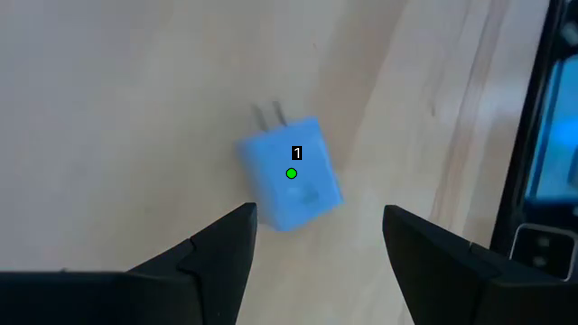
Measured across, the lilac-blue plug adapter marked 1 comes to 5.0 cm.
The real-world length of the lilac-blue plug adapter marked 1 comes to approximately 7.5 cm.
